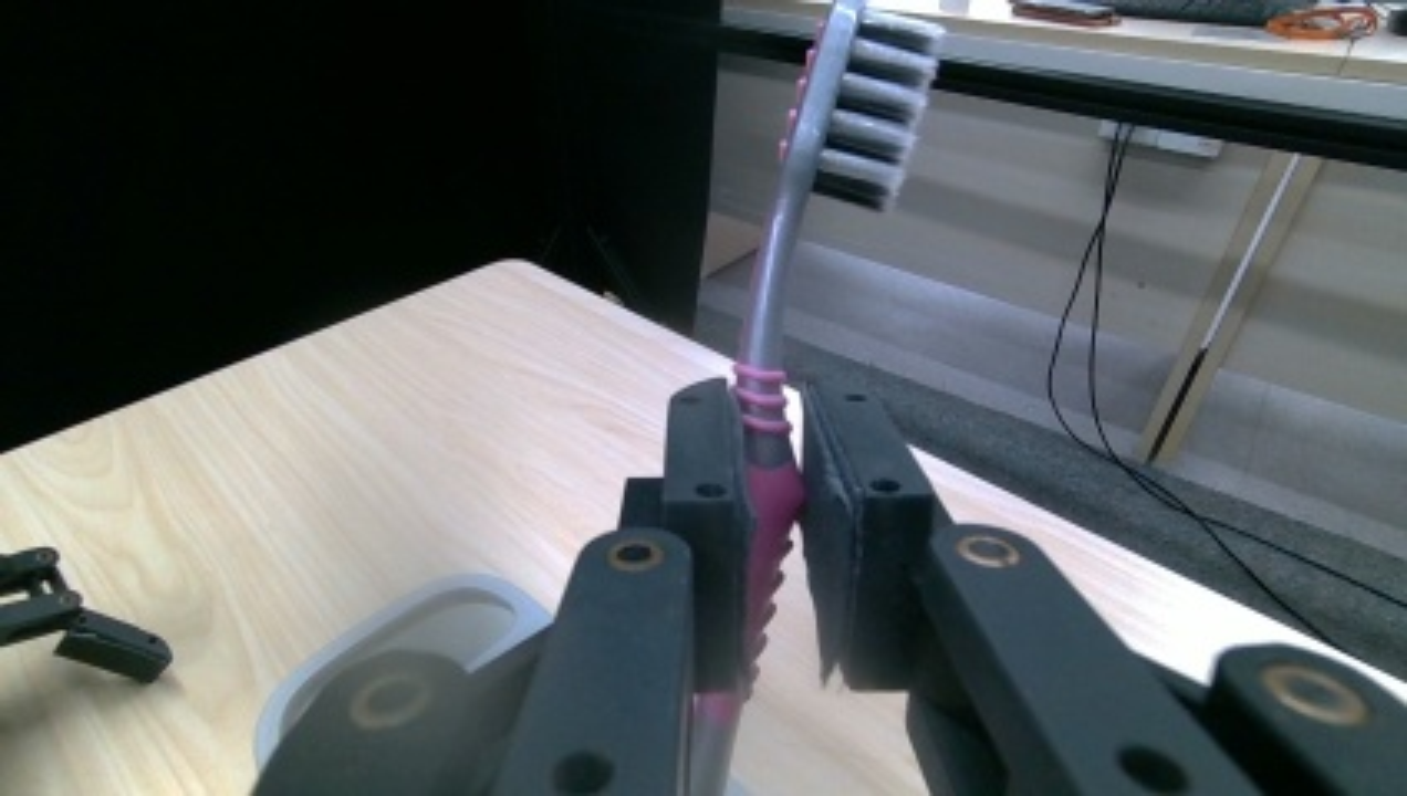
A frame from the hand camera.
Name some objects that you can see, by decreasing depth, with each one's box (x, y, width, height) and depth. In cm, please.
1. white power strip: [1098, 119, 123, 40], 110.4 cm
2. gray plastic tray: [256, 574, 295, 195], 22.3 cm

